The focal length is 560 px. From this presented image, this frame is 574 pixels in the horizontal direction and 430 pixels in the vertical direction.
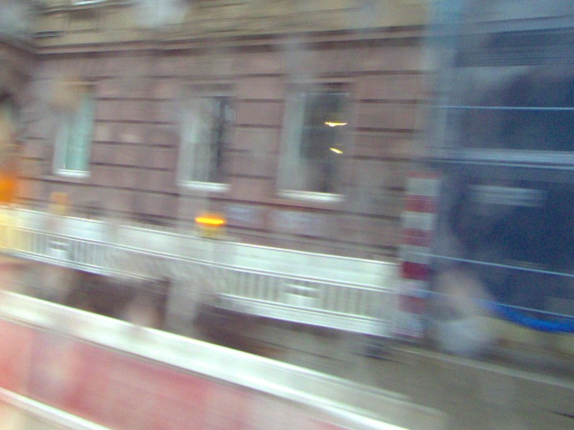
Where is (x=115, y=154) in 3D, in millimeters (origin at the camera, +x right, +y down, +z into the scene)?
(-3442, -1164, 10930)

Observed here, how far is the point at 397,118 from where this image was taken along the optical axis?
29.5 ft

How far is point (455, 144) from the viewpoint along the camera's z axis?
7.16m

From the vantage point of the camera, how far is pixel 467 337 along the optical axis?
28.0 ft

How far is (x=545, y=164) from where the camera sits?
22.6ft

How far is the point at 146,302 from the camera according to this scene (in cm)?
577

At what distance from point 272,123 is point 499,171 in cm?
373

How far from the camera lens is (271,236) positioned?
970cm

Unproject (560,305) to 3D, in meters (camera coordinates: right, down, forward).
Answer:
(3.67, 1.20, 8.34)

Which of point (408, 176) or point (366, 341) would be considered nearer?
point (366, 341)

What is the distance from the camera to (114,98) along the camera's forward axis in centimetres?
1102

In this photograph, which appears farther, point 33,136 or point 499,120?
point 33,136

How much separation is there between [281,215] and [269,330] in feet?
8.85

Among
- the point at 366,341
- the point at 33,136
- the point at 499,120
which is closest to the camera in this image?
the point at 366,341

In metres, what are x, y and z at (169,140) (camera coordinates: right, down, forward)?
(-2.24, -1.37, 10.53)

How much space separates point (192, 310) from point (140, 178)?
16.4 ft

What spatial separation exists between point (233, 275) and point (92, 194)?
16.2 ft

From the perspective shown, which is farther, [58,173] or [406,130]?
[58,173]

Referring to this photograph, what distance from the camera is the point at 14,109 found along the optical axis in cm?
1321

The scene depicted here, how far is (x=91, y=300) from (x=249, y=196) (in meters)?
4.18

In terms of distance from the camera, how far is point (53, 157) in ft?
38.5

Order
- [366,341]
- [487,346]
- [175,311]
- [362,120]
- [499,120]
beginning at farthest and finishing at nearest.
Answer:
[362,120], [499,120], [487,346], [366,341], [175,311]

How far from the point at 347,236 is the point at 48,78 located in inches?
291
